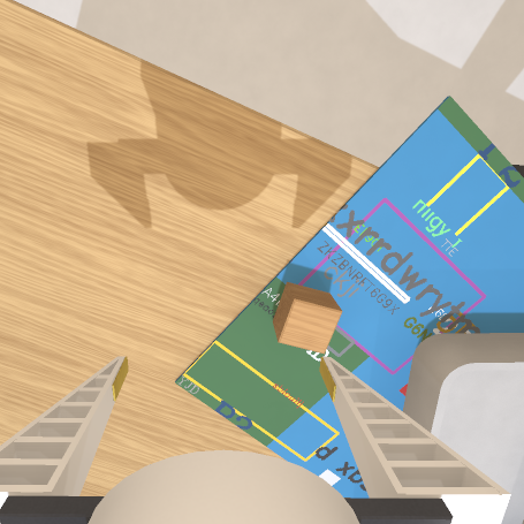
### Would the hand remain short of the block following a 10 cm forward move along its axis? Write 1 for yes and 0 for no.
0

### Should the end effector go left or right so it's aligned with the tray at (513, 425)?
I'd say right.

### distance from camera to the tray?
Its depth is about 30.1 cm.

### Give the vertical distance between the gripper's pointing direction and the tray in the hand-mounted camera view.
Around 11.7 cm down, I think.

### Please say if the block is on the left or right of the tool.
Right!

